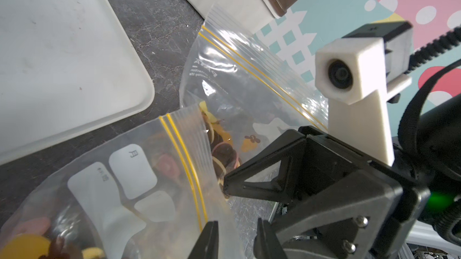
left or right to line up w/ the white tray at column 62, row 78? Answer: Left
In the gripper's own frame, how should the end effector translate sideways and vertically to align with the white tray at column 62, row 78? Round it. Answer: 17 cm to the left, 5 cm up
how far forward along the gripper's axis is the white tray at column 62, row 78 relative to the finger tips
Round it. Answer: 12 cm
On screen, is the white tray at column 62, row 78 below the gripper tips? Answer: No
